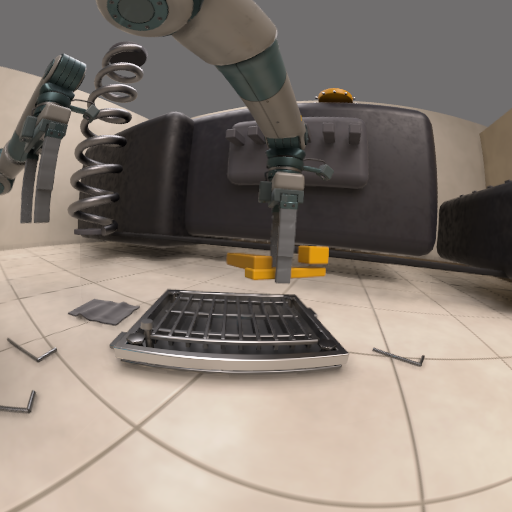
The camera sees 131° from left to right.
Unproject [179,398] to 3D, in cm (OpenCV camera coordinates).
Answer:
(-10.5, 19.5, 25.2)

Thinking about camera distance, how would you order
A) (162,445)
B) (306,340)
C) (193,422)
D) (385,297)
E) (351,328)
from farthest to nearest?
(385,297), (351,328), (306,340), (193,422), (162,445)

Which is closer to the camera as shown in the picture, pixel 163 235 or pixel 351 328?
pixel 351 328

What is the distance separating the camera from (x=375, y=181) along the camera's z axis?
0.90 m

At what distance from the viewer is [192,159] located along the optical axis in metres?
1.24

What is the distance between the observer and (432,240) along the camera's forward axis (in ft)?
2.73

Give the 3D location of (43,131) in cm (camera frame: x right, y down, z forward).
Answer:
(-29.6, -17.3, 17.6)

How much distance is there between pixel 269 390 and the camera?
0.29 m

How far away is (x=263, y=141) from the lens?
3.154ft

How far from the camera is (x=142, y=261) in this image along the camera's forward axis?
1.22 m

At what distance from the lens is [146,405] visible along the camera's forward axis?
0.22 m

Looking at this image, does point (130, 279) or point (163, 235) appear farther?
point (163, 235)

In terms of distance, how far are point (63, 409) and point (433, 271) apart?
228.2 centimetres

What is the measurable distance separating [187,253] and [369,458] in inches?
66.63

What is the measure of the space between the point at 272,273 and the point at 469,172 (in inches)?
114.25

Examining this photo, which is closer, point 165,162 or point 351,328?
point 351,328

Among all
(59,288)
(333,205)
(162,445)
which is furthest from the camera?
(333,205)

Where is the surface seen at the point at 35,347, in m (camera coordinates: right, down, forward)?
(-0.419, 0.174, 0.252)

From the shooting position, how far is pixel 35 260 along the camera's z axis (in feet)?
2.98

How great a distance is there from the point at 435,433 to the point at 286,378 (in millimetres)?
248

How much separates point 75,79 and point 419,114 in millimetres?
1336

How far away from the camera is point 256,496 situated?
11.9 centimetres

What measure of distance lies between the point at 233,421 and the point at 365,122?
121.8 cm
